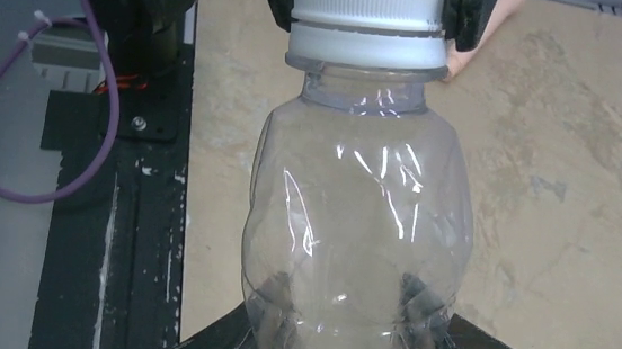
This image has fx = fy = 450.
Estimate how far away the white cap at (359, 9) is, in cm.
8.0
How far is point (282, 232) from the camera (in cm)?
8.7
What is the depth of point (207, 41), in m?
0.504
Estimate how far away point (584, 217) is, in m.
0.569
